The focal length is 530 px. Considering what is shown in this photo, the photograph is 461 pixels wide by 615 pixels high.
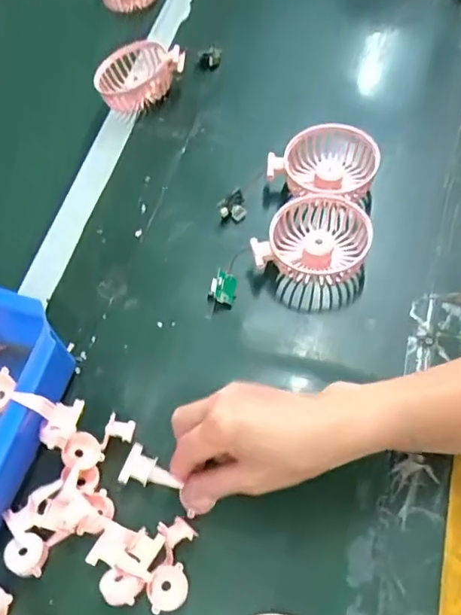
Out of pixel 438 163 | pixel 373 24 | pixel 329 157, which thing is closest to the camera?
pixel 329 157

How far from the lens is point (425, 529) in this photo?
37.7 cm

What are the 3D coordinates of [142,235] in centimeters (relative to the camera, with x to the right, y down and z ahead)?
(-8.8, -7.0, 53.8)

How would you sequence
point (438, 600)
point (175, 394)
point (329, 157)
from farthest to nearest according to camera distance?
point (329, 157), point (175, 394), point (438, 600)

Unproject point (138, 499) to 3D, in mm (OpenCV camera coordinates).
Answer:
(-73, 153, 403)

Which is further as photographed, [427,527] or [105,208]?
[105,208]

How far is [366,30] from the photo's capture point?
3.157ft

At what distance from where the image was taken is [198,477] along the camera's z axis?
1.224 feet

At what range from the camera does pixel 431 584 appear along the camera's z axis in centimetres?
35.6

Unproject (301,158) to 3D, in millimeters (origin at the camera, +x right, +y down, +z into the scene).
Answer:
(72, -149, 562)

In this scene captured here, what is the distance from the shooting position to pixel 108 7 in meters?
0.779

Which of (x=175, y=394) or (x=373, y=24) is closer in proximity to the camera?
(x=175, y=394)

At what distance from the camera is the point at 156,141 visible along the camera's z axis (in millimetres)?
605

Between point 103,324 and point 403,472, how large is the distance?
0.287m

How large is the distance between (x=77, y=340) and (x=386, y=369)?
0.278 meters

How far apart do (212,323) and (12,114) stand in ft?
1.174

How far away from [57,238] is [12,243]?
0.073m

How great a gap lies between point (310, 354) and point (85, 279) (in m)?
0.228

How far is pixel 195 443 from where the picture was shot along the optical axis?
35.9 centimetres

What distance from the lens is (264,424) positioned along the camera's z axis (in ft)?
1.116

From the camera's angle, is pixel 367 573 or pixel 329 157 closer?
pixel 367 573

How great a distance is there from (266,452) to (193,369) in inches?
6.01

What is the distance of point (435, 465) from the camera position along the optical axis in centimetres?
39.9
